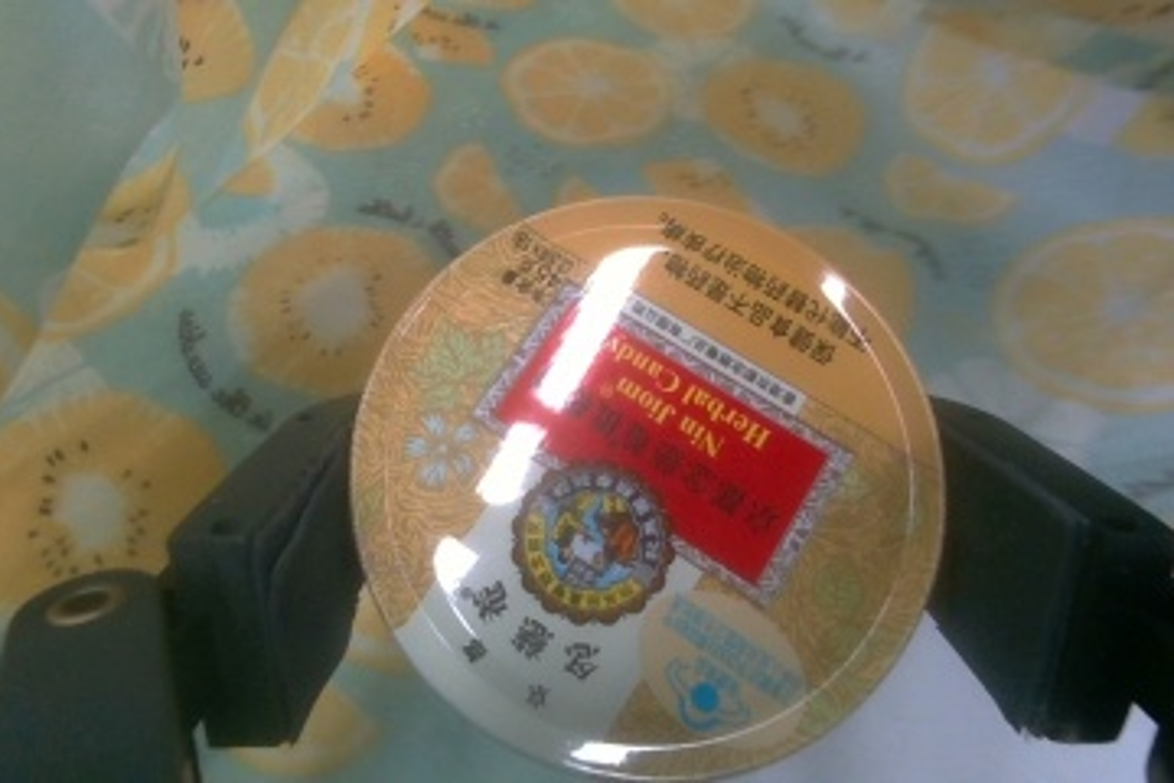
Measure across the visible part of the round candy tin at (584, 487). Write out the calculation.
True span ≈ 6.2 cm
Edges: (353, 487), (940, 487)
Span in the image = 940 - 353 = 587 px
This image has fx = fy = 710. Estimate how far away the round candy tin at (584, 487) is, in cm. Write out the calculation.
Depth = focal length × true span / span in the image = 710 × 6.2 / 587 = 7.5 cm
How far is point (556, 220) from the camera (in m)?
0.081
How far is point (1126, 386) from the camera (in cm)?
16.9
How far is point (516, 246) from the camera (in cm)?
8.0
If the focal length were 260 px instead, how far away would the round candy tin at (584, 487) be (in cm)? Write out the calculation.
Depth = focal length × true span / span in the image = 260 × 6.2 / 587 = 2.7 cm
